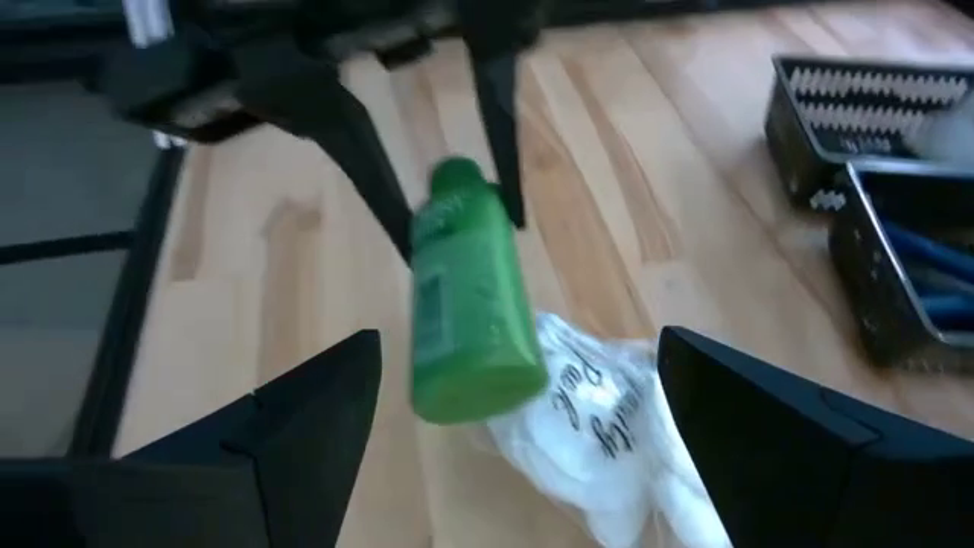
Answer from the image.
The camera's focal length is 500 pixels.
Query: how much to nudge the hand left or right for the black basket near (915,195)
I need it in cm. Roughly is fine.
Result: right: 23 cm
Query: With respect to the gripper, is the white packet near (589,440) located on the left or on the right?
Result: right
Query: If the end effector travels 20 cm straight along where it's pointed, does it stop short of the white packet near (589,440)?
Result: no
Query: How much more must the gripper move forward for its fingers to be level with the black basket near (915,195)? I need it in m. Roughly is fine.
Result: 0.18 m
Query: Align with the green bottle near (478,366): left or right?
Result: left
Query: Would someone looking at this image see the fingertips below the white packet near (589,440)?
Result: no
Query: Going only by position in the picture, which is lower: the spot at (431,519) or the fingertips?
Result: the spot at (431,519)
